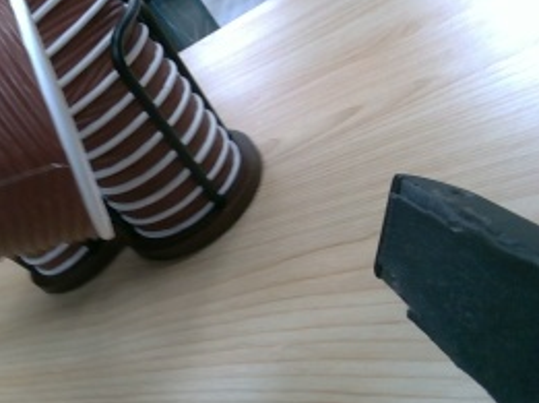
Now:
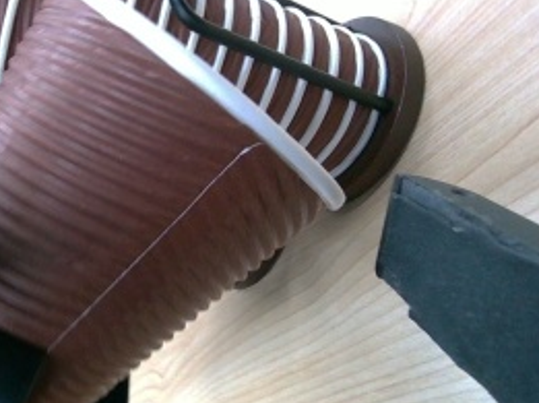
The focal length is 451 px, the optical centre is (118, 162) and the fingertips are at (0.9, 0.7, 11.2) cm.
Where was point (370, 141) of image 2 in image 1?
[197, 222]
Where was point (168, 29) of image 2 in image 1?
[96, 60]
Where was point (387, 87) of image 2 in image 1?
[228, 190]
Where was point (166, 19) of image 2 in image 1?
[100, 50]
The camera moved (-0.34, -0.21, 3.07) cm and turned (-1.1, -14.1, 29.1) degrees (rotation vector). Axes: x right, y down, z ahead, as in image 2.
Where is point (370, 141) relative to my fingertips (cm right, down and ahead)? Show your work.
Match in image 1: (197, 222)
Lens distortion: small
Without the rotation = (197, 222) rotated by (1.1, 14.1, -29.1) degrees = (333, 139)
Parallax in x = 333 - 370 = -37 px
Pixels from centre = 333 - 118 = 215 px
Depth = (focal length × move right - pixels from centre × move ahead) / parallax = (451 × (-0.34) - 215 × 3.07) / (-37) = (-153.34 - 660.05) / (-37) = -813.39 / (-37) = 22.0 cm
Right of the camera = (x - centre x) × depth / focal length = (370 - 118) × 22.0 / 451 = 12.3 cm
Down from the camera = (y - centre y) × depth / focal length = (141 - 162) × 22.0 / 451 = -1.0 cm
From the fingertips = (right, down, depth) - fingertips = (12.3, -1.0, 22.0) - (0.9, 0.7, 11.2) = (11.4, -1.7, 10.8) cm
Between the fingers? no
